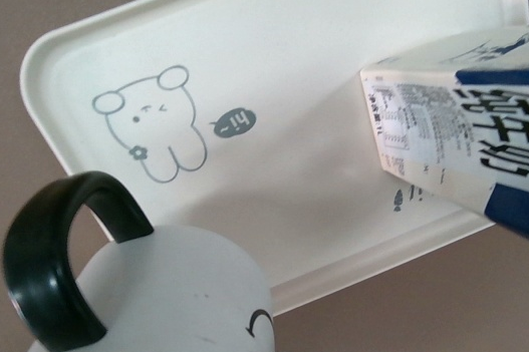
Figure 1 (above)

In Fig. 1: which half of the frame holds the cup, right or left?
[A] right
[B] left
[B]
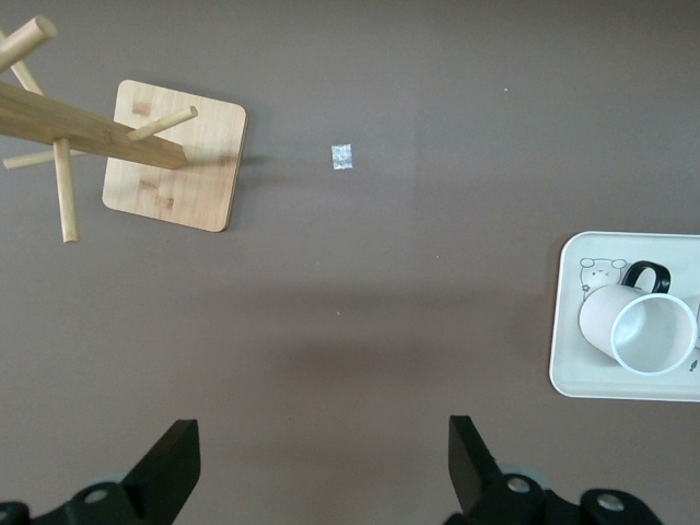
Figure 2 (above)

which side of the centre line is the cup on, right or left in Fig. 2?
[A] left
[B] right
[B]
